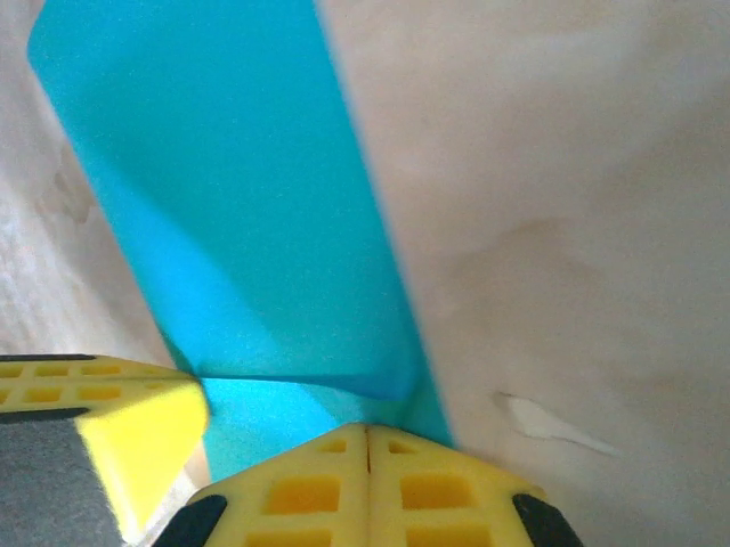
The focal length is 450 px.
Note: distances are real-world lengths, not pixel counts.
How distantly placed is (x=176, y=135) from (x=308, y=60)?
0.05 meters

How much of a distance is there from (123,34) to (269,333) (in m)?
0.08

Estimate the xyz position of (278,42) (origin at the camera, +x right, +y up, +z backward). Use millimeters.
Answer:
(-15, 41, -78)

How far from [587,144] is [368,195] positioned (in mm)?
34

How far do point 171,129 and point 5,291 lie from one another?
0.25 metres

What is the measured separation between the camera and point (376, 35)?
2.59 inches

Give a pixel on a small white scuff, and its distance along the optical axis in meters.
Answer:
(548, 424), 0.067 meters

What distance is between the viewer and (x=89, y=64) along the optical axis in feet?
0.40

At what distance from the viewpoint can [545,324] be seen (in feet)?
0.20

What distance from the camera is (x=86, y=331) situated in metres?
0.20

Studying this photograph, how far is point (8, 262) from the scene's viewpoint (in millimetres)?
251

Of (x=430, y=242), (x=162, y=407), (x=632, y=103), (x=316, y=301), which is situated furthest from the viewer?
(x=162, y=407)

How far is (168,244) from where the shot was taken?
12.5cm

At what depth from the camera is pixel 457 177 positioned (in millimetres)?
64

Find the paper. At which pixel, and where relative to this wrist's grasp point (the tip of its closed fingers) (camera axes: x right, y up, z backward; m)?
(228,205), offset (-0.031, 0.052, -0.008)

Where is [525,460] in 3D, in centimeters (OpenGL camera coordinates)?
(2.6, -2.9, -7.1)

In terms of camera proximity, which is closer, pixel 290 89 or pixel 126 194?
pixel 290 89

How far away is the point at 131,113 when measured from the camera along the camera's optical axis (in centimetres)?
11.6

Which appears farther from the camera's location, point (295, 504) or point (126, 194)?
point (126, 194)
